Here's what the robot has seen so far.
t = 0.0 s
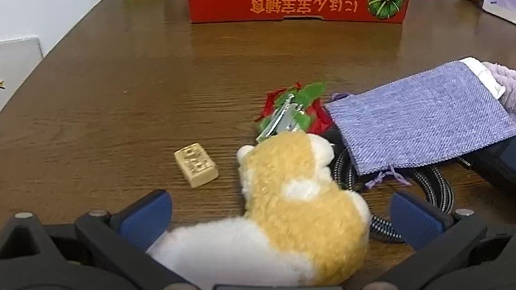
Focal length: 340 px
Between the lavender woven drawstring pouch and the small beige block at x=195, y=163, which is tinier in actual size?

the small beige block

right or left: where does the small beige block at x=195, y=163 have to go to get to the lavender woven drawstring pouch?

right

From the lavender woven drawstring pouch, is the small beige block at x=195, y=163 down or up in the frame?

down

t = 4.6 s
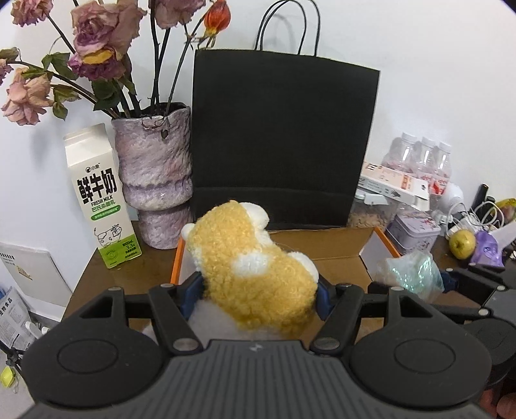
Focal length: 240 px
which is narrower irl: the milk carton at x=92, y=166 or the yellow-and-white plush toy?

the yellow-and-white plush toy

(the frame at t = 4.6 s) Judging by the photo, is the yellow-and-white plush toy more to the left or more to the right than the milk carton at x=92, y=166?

right

